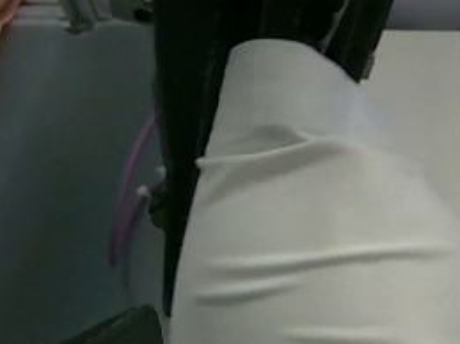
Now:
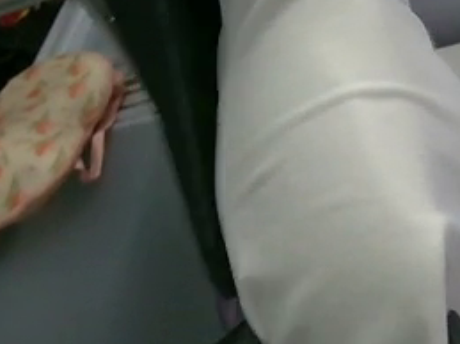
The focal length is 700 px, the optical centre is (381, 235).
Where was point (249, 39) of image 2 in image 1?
moved
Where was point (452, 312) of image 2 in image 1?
moved
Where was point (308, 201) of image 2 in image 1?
moved
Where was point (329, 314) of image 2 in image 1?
moved
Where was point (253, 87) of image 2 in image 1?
moved
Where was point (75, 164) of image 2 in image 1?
out of view
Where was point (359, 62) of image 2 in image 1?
moved
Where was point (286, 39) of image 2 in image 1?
moved
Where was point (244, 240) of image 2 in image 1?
moved
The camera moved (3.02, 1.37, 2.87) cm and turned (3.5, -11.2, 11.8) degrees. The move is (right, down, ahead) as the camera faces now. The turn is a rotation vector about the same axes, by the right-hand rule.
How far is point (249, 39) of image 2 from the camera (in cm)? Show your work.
Same point in image 1: it moved, so can't triangulate
Depth by eye ~ 13.9 cm
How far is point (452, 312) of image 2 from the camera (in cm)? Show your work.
Same point in image 1: it moved, so can't triangulate
Depth by eye ~ 12.7 cm
